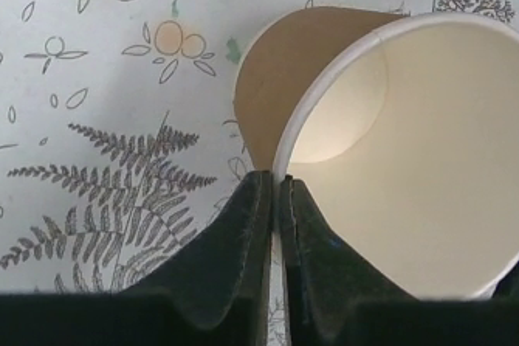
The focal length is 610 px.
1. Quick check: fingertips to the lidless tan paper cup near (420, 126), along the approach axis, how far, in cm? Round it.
roughly 5 centimetres
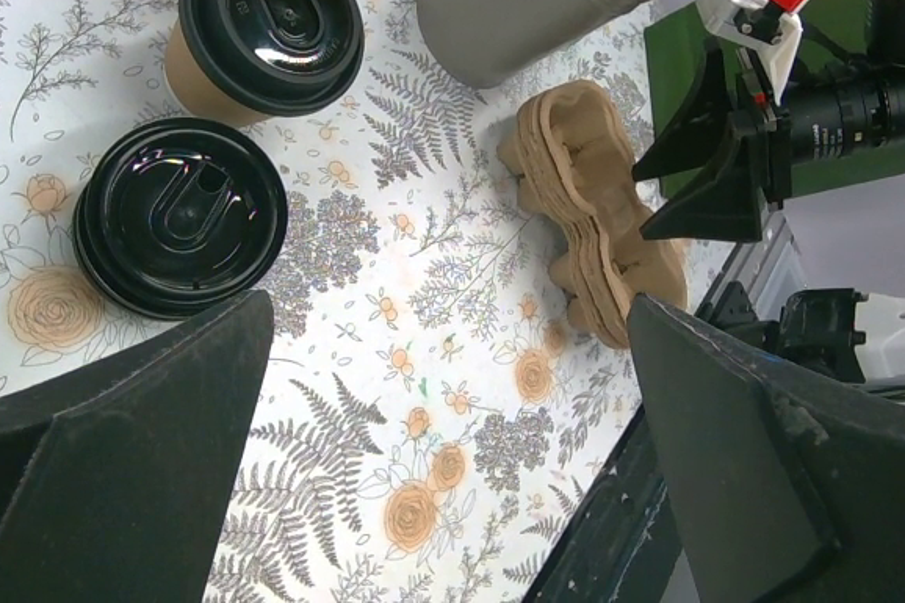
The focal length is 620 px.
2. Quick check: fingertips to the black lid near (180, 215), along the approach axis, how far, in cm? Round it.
roughly 11 centimetres
